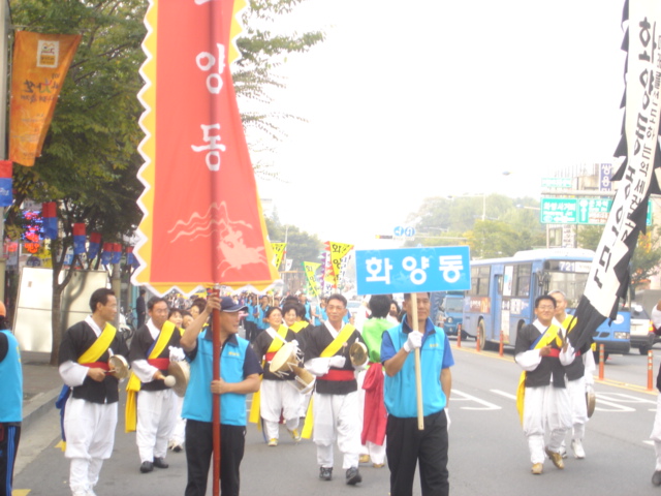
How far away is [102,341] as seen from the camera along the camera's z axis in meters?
7.41

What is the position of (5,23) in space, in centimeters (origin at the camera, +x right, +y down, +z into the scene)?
(-433, -300, 1166)

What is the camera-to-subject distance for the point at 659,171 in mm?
7457

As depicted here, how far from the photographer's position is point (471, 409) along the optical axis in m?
14.3

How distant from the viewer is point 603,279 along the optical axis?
7055 millimetres

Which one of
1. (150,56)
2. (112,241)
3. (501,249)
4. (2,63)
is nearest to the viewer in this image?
(150,56)

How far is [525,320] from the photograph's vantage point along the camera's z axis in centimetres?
2705

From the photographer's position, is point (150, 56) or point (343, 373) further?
point (343, 373)

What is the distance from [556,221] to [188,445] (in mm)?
29787

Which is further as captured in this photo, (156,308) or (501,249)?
(501,249)

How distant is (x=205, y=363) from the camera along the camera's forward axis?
243 inches

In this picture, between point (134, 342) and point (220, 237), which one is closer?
point (220, 237)

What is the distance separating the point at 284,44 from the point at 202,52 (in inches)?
337

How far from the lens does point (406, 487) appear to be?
634cm

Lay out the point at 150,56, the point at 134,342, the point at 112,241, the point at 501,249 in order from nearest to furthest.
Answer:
the point at 150,56 < the point at 134,342 < the point at 112,241 < the point at 501,249

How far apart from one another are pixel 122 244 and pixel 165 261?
65.3ft

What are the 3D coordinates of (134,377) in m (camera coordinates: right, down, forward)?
(-2.11, 1.40, 9.41)

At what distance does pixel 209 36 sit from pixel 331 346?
13.6 feet

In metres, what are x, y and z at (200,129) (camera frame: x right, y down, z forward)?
(-0.80, -0.73, 5.39)

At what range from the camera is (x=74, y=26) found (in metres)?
11.9

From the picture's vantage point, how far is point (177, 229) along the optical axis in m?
5.37

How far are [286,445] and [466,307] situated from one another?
25.3 metres

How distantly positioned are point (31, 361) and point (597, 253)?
17034 mm
